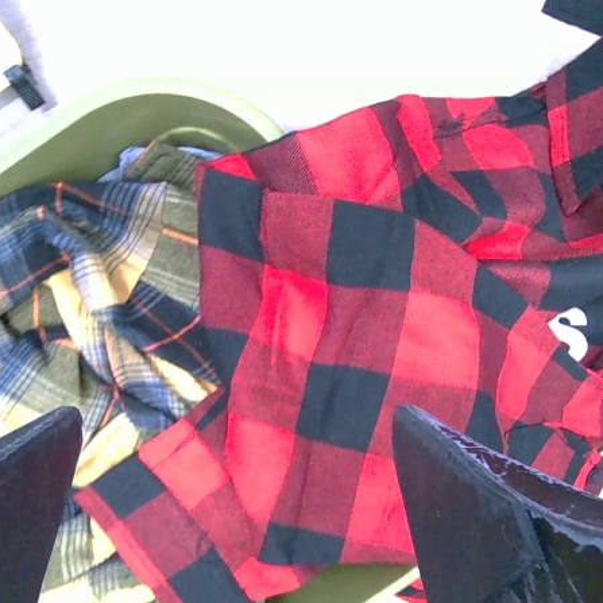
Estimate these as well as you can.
(1) To bring the collar within the gripper's grasp, should the gripper travel toward the camera image's left side?
[a] yes
[b] no
Solution: [b] no
(2) Should the camera swing left or right to carry the collar away from the centre of the view?
[a] left
[b] right
Solution: [a] left
